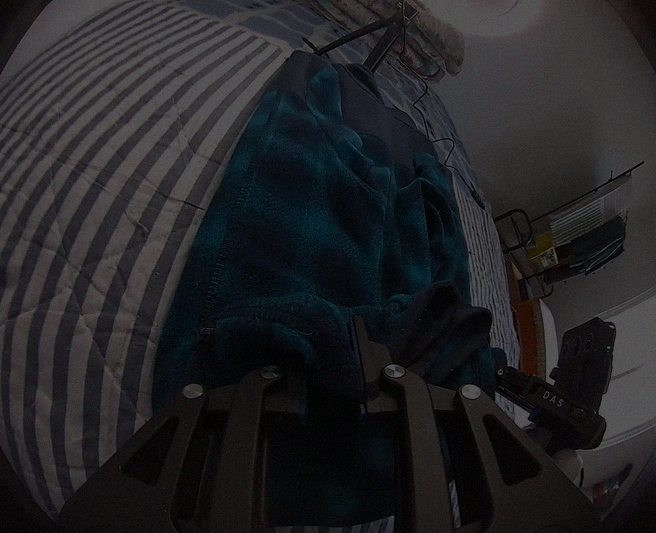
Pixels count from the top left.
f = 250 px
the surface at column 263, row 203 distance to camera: 14.3 centimetres.
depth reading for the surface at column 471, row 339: 14.3 centimetres.
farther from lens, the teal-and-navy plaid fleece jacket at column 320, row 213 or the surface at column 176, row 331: The teal-and-navy plaid fleece jacket at column 320, row 213.
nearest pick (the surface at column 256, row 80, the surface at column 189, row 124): The surface at column 189, row 124.
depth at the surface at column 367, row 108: 29.2 centimetres.
